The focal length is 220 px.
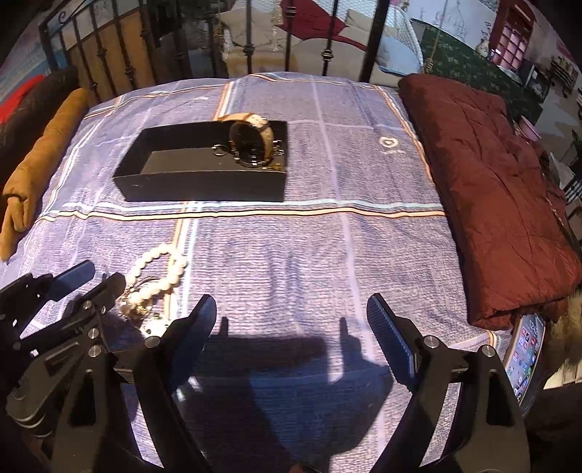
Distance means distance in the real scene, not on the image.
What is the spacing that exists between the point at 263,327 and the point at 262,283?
3.7 cm

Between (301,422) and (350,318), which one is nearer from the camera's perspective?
(301,422)

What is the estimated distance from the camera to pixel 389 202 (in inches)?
9.31

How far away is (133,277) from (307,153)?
24.3cm

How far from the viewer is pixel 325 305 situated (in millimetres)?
172

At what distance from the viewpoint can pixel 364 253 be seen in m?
0.200

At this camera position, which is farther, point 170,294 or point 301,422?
point 170,294

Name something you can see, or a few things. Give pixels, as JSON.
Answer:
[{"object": "phone", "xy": [524, 358]}]

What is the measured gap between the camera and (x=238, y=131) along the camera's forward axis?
9.44 inches

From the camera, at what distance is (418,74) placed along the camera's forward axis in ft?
1.090

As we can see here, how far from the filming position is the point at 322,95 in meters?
0.348

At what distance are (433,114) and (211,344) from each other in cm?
41.7

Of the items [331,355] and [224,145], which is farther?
[224,145]

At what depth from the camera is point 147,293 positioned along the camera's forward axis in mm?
165

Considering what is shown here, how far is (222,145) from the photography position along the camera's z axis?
269mm

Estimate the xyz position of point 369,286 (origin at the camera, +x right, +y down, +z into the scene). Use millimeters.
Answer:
(68, 44, 182)

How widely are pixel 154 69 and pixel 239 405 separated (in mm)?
890

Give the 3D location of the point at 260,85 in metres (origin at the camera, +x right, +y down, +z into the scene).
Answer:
(-0.055, -0.284, 0.356)
